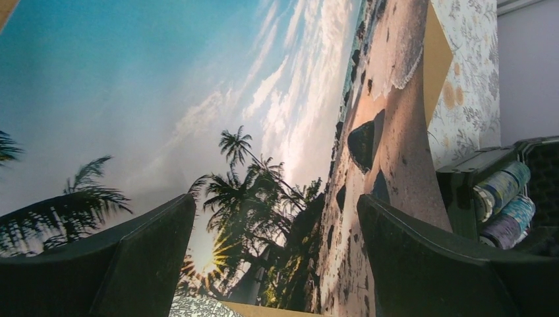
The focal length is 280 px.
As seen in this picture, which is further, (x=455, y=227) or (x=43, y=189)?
(x=455, y=227)

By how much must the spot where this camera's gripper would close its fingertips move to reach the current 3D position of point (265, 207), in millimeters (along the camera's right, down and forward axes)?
(-7, 11, 35)

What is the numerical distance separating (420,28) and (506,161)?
20.1 centimetres

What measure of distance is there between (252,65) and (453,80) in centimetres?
35.0

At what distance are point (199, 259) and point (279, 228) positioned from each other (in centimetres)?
5.6

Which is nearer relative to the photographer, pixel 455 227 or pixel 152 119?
pixel 152 119

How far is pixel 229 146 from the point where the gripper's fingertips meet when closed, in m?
0.04

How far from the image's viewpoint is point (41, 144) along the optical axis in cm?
11.4

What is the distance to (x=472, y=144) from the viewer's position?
446 millimetres

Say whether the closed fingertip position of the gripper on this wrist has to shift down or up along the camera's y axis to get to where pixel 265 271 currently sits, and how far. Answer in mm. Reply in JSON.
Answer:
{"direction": "down", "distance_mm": 52}

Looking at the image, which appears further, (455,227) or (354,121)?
(455,227)

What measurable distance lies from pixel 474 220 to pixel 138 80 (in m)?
0.33

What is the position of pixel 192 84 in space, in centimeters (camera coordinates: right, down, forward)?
(-4.9, -4.2, 15.6)

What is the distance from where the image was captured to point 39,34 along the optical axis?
11.5 centimetres

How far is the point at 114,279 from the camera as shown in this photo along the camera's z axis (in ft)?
0.25

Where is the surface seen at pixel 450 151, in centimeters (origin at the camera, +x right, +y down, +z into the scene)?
(23.4, -1.4, 38.8)

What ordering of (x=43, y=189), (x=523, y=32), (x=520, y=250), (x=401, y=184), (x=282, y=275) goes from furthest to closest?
(x=523, y=32)
(x=401, y=184)
(x=520, y=250)
(x=282, y=275)
(x=43, y=189)

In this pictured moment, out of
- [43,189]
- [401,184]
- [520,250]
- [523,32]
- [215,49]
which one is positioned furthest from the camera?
[523,32]

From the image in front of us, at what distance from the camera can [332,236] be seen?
0.736 ft

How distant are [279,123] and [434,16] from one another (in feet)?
1.00

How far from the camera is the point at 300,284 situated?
0.657 ft

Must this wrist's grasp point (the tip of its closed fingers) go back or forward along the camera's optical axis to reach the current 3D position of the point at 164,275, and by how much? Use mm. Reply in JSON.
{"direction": "back", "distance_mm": 39}

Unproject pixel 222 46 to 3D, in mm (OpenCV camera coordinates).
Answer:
(-35, -69, 169)

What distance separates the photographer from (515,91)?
0.58 meters

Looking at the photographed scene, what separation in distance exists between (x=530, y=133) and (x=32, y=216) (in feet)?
2.46

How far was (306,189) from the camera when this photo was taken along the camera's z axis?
0.682 ft

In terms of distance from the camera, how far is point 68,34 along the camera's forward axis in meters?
0.12
